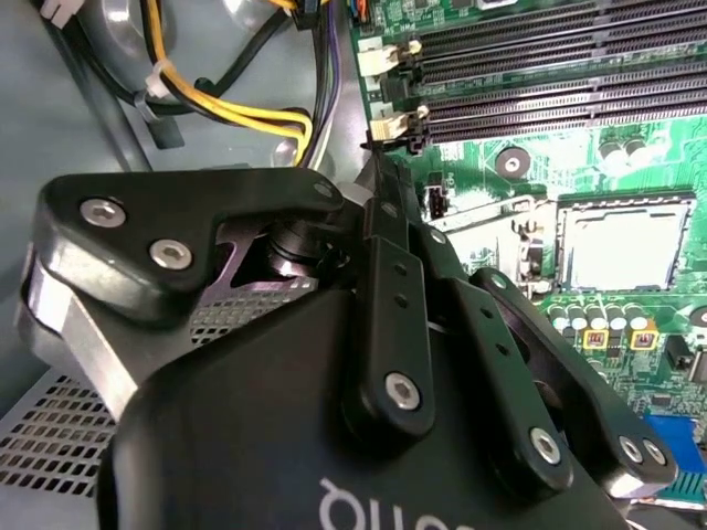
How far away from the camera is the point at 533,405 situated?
80 mm

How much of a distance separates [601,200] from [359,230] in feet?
0.307

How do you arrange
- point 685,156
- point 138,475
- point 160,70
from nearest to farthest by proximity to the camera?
1. point 138,475
2. point 160,70
3. point 685,156

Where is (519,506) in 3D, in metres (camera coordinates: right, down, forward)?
(0.027, 0.039, 0.069)

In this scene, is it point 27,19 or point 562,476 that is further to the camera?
point 27,19

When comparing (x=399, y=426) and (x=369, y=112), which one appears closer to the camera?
(x=399, y=426)

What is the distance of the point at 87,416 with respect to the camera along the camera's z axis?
0.118 m

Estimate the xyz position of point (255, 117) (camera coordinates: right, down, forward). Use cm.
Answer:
(-2.5, -3.9, 11.7)

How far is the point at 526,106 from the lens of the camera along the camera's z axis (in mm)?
138

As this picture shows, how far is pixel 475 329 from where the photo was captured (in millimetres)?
94

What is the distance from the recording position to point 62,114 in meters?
0.162

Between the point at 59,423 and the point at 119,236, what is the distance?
7.8 centimetres

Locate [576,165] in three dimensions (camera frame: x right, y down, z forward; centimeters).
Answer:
(7.8, -3.4, 15.1)

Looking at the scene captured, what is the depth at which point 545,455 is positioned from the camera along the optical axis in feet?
0.232

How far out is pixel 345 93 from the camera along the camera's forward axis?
0.161 m

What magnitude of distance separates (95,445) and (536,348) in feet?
0.378

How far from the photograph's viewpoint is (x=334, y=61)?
14.1 centimetres

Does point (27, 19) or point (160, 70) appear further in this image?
point (27, 19)

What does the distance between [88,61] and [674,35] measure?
0.199 metres

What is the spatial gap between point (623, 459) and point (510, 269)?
103 mm

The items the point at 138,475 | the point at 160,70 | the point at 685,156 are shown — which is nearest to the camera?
the point at 138,475

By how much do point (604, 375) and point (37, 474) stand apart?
0.220m

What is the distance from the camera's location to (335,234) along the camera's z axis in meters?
0.119
